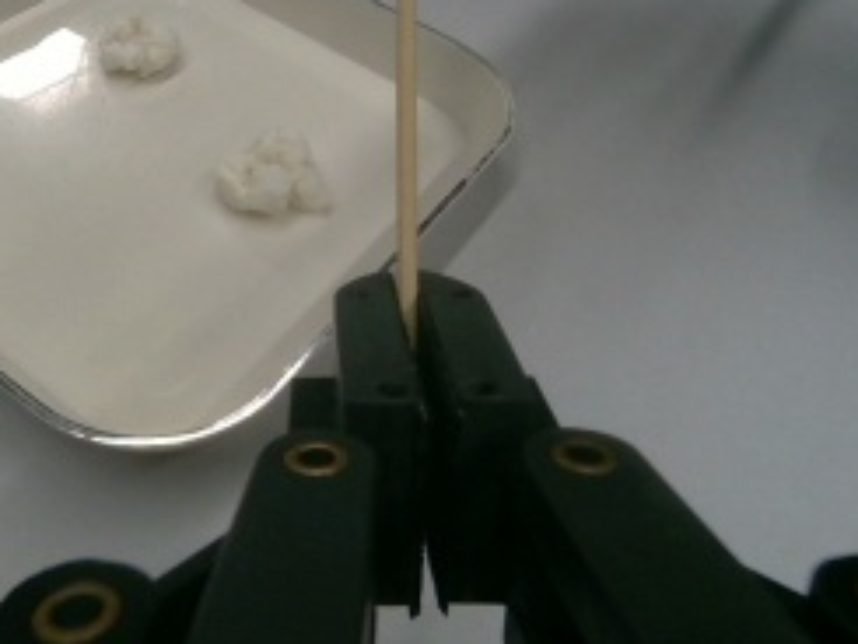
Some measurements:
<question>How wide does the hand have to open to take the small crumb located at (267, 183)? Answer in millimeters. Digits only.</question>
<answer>23</answer>
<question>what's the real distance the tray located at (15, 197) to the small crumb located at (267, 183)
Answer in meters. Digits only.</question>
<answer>0.060</answer>
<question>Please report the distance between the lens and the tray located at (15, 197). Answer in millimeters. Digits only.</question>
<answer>179</answer>
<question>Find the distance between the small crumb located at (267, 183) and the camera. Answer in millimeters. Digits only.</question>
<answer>178</answer>
